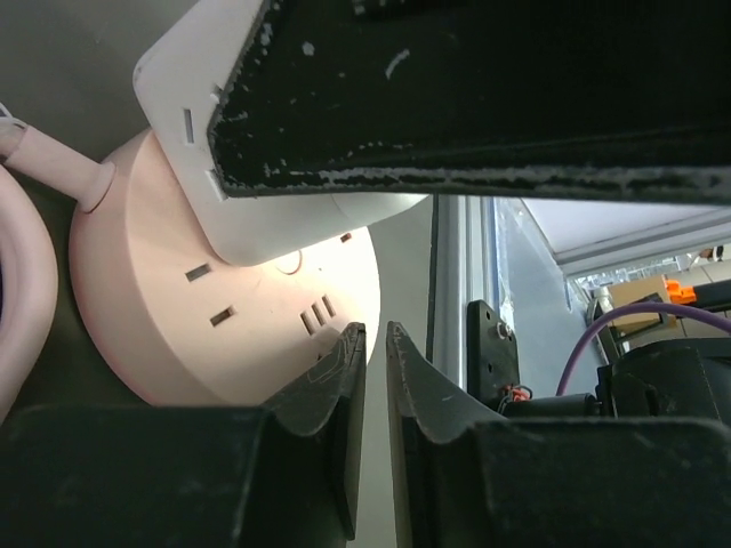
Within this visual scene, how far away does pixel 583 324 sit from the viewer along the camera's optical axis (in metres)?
0.65

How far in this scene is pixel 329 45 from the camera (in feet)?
0.20

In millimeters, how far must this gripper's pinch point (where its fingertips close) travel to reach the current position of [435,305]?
152

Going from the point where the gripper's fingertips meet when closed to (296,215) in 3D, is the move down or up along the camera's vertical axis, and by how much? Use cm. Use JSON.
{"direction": "up", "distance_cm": 3.3}

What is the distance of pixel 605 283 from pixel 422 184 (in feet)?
2.42

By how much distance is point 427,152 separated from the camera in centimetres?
6.1

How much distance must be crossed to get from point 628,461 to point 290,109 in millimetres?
61

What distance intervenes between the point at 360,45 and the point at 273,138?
2.0cm

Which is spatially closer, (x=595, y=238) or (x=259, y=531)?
(x=259, y=531)

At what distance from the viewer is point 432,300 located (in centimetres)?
29.3

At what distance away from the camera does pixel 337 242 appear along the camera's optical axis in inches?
6.39

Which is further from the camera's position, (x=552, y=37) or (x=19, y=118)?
(x=19, y=118)

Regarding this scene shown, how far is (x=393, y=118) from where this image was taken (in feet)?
0.20

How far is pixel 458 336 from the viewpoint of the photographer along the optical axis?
29.7 cm

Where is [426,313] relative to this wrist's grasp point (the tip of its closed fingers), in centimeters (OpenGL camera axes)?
(3.3, -0.4, -12.3)

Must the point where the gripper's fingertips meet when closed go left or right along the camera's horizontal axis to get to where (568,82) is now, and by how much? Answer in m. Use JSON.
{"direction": "right", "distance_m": 0.022}

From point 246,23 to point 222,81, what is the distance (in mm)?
13

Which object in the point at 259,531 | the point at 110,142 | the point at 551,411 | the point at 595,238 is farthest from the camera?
the point at 595,238

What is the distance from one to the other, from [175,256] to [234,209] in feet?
0.06

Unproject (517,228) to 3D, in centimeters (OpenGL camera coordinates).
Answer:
(16.0, 5.0, -48.5)

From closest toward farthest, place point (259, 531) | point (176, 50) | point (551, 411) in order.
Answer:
point (259, 531), point (176, 50), point (551, 411)

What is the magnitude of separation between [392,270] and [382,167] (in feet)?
0.61

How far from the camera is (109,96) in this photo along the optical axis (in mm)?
134

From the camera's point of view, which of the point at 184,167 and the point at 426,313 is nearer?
the point at 184,167

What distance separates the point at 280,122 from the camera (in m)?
0.07

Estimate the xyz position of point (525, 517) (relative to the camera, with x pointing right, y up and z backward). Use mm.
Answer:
(10, -16, -29)

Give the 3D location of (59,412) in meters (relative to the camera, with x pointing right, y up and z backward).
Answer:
(-0.024, -0.011, -0.034)
